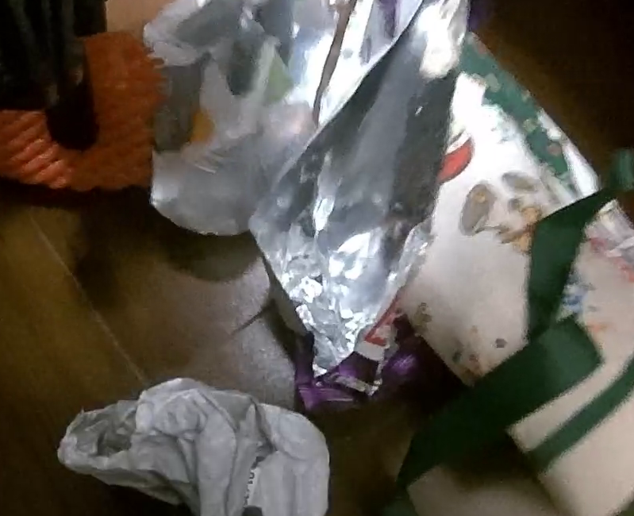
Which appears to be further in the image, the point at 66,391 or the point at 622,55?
the point at 622,55

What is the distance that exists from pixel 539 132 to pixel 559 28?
0.118 metres

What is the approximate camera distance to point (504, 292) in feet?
0.548

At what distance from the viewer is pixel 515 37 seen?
0.904 ft

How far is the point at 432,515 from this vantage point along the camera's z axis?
0.213m

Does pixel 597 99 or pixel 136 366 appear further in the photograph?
pixel 597 99

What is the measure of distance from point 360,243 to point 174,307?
9.3 cm

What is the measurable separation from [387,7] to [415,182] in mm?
73

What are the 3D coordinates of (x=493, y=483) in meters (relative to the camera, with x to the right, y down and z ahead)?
(0.073, 0.086, 0.216)

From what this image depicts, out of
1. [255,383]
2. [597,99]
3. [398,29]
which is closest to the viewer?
[398,29]

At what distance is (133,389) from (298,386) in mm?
69

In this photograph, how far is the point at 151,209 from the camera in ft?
0.813

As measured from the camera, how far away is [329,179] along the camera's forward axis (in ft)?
0.609

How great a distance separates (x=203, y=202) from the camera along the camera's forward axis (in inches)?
8.00

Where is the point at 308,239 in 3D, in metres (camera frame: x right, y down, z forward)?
(-0.003, -0.006, 0.187)

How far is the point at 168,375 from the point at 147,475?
9.5cm

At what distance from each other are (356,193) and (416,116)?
0.031m

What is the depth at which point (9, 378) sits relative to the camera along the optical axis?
0.743 feet

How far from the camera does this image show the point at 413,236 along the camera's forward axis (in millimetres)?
175

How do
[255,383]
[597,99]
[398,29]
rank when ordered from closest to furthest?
[398,29] < [255,383] < [597,99]

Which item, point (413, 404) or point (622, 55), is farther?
point (622, 55)

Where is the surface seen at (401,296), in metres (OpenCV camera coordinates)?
(0.026, 0.011, 0.178)

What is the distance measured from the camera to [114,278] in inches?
9.42
